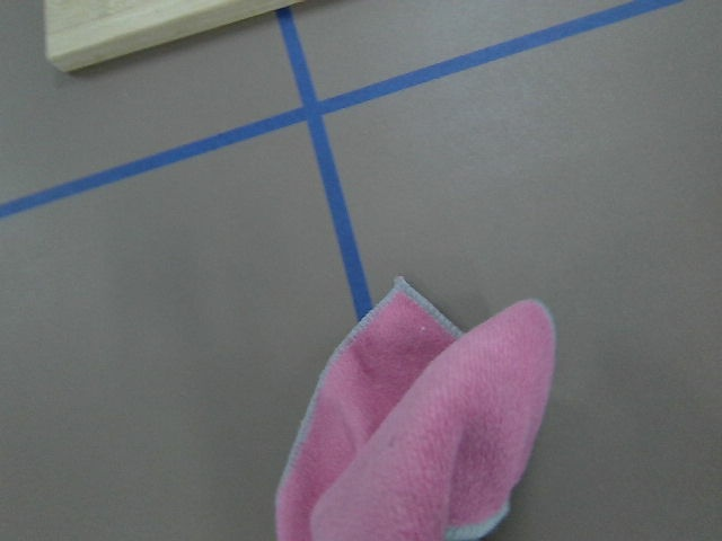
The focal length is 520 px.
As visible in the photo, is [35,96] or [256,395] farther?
[35,96]

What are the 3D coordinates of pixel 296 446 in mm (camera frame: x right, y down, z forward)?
(-34, 91, 266)

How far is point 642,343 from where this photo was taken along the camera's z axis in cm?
25.8

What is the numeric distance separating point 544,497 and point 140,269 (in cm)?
25.2

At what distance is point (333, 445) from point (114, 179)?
0.706ft

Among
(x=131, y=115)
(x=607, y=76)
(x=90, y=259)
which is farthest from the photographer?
(x=131, y=115)

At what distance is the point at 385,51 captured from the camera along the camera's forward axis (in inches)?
12.76

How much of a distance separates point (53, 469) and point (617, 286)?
0.32m

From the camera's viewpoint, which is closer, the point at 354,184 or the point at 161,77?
the point at 354,184

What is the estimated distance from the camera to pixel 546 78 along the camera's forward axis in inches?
11.90

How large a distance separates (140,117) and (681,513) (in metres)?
0.37

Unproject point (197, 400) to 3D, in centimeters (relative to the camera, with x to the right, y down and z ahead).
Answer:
(-9.0, 7.2, 28.5)

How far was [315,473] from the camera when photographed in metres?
0.26

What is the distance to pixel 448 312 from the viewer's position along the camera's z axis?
0.906 feet

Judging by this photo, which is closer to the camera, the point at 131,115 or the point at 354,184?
the point at 354,184

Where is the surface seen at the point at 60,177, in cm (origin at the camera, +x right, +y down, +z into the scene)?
(-19.6, -5.9, 33.8)

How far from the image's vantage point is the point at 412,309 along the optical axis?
10.85 inches

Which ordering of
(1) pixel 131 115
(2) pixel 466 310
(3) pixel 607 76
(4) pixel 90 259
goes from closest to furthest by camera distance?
(2) pixel 466 310 → (3) pixel 607 76 → (4) pixel 90 259 → (1) pixel 131 115

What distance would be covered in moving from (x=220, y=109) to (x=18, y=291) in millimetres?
168

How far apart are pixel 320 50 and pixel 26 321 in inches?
9.71

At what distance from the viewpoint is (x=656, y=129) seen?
0.28 m

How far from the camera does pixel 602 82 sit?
0.972ft

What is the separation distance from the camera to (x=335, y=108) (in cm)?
31.9
